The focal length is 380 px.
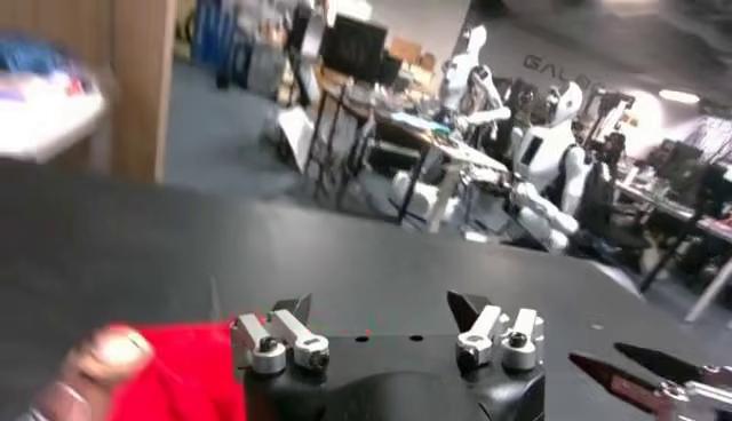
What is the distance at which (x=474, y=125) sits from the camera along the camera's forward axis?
2801mm

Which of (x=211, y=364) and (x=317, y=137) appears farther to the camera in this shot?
(x=317, y=137)

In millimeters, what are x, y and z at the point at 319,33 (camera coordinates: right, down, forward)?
(-348, -1313, 2761)

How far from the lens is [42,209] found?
16.87 inches

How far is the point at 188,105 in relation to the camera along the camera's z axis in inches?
160.63

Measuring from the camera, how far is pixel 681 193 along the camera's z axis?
3.212 meters

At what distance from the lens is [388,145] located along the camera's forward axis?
4176 millimetres

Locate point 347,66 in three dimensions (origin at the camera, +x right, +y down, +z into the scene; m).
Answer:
(-0.114, -0.836, 2.164)

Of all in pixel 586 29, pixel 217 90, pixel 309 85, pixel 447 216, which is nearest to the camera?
pixel 447 216

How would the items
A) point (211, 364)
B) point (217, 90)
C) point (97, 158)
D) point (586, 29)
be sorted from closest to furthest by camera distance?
1. point (211, 364)
2. point (97, 158)
3. point (217, 90)
4. point (586, 29)

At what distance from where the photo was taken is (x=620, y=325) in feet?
2.102

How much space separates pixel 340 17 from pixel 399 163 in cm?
221.4

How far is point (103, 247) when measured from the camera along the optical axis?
40.5cm

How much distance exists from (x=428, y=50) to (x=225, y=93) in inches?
147.81

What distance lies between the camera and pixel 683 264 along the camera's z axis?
12.109 feet

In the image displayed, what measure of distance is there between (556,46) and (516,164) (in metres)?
5.313

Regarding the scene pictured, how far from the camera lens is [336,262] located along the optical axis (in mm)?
534

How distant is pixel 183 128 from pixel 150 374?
3.588 metres

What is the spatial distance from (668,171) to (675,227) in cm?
52.8

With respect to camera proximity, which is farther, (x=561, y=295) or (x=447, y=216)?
(x=447, y=216)

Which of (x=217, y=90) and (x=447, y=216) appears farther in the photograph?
(x=217, y=90)

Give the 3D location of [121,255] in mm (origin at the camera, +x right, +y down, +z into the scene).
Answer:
(-265, 47, 404)

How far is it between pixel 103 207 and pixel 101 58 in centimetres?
96.6
